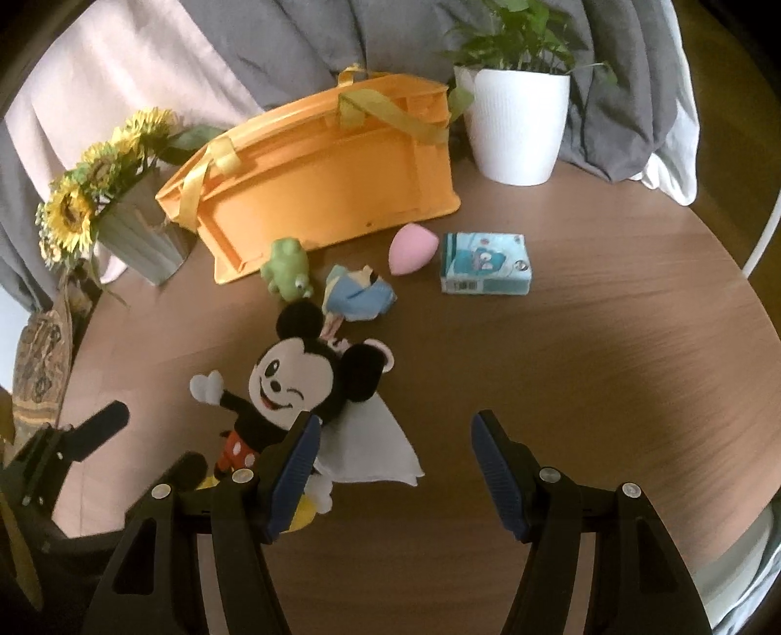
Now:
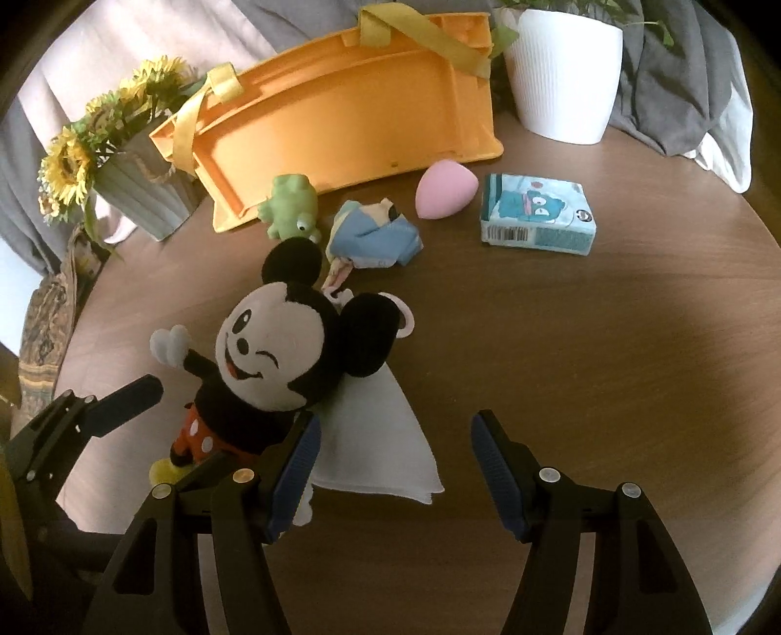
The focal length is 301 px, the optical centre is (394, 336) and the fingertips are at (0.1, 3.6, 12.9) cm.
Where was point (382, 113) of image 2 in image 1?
[358, 182]
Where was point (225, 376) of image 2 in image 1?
[261, 408]
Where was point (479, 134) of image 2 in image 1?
[439, 193]
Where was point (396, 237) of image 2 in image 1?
[377, 296]
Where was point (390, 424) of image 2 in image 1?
[381, 435]
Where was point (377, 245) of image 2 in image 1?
[363, 304]
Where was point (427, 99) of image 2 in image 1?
[394, 168]
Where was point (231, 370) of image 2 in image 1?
[266, 403]
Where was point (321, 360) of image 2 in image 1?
[332, 392]
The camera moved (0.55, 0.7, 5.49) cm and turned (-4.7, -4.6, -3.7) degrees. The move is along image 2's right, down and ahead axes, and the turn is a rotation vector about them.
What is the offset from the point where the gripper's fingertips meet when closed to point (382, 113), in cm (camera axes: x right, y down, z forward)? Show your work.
Match in image 1: (358, 182)
Lens distortion: too large to triangulate
Estimated depth ≈ 18.4 cm
Right of the camera ≈ -0.9 cm
Down from the camera ≈ -17.1 cm
Offset = (right, down, depth) - fingertips = (-0.9, -17.1, 18.4) - (0.1, 3.6, 12.9) = (-1.0, -20.7, 5.5) cm
Is that point where the fingertips would close? no
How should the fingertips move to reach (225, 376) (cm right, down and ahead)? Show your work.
Match in image 1: (261, 408)
Lens distortion: large, but it has little effect on this depth
With the camera's turn undone = (261, 408) rotated by (4.7, 4.6, 3.7) degrees = (287, 373)
Parallax in x = 287 - 225 = 62 px
Pixels from centre = 287 - 394 = -107 px
Depth = (focal length · move right - pixels from centre · move ahead) / parallax = (301 · 0.55 - (-107) · 5.49) / 62 = (165.55 - (-587.43)) / 62 = 752.98 / 62 = 12.1 cm
Right of the camera ≈ -7.7 cm
Down from the camera ≈ 1.8 cm
Offset = (right, down, depth) - fingertips = (-7.7, 1.8, 12.1) - (0.1, 3.6, 12.9) = (-7.8, -1.8, -0.8) cm
Is that point where the fingertips would close? no
